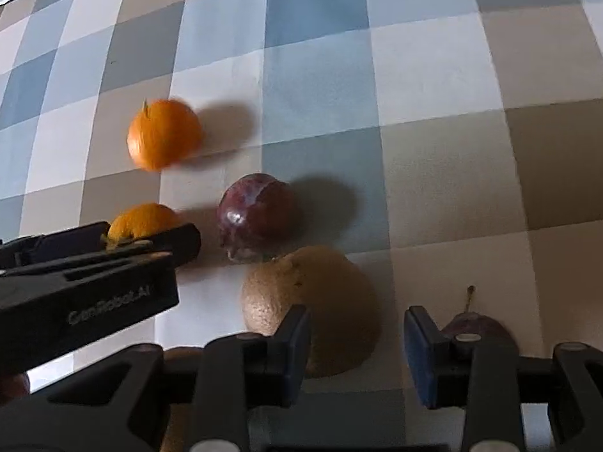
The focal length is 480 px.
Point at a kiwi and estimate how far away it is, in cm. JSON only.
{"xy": [318, 278], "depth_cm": 17.9}
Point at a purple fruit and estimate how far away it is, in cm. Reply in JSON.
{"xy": [258, 211], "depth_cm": 20.7}
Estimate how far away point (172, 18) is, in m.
0.299
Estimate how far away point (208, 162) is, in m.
0.255
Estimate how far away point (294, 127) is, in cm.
25.0
